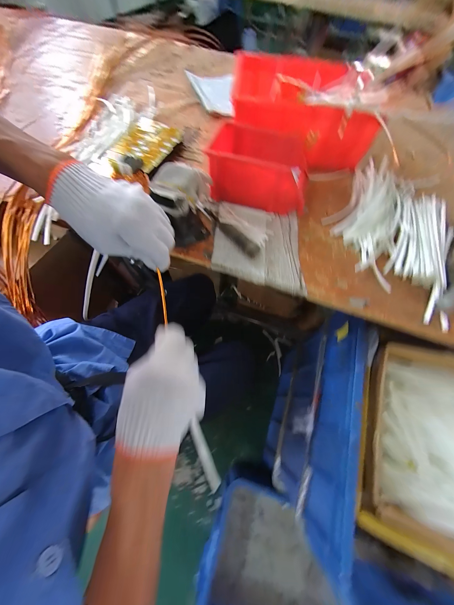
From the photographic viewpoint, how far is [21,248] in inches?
20.45

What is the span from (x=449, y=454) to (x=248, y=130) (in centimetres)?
83.8

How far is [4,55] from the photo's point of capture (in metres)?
0.886

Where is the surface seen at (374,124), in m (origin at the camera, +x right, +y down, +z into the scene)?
(0.392, -0.473, 0.526)

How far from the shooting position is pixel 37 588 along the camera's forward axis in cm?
15.7

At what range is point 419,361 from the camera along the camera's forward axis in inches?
18.57

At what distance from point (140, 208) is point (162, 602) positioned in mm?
1300

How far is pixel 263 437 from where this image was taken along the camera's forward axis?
101.1 centimetres

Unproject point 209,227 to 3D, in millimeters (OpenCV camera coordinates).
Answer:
(-42, -184, 483)

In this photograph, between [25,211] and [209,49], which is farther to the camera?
[209,49]

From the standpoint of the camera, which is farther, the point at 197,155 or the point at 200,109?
the point at 200,109

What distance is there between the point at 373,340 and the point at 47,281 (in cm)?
128.5

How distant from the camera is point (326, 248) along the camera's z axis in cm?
48.1

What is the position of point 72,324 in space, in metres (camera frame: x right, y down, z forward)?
(-0.341, 0.049, 0.435)

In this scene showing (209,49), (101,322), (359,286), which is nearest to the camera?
(359,286)

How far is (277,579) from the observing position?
75.4 centimetres

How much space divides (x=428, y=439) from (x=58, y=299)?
140.0 cm

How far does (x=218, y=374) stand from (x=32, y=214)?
45.86 inches

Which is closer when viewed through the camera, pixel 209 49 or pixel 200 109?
pixel 200 109

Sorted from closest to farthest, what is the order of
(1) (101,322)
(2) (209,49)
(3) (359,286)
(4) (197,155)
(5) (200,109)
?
(3) (359,286) < (1) (101,322) < (4) (197,155) < (5) (200,109) < (2) (209,49)

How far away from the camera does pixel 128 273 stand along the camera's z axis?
3.309 ft

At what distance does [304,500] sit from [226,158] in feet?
2.648

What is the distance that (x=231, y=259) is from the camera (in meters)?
0.437
